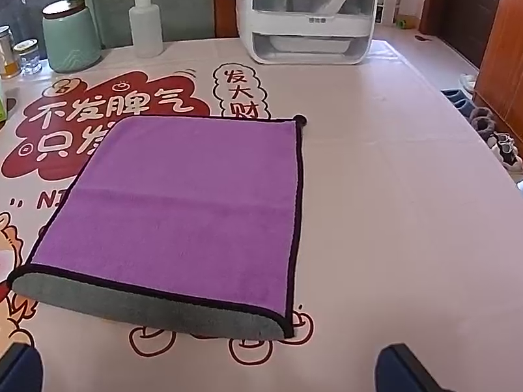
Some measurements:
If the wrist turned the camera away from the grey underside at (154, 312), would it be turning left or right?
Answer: right
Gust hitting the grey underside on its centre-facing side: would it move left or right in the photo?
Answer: left
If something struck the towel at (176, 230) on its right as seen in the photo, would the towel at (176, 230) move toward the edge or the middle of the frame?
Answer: the edge
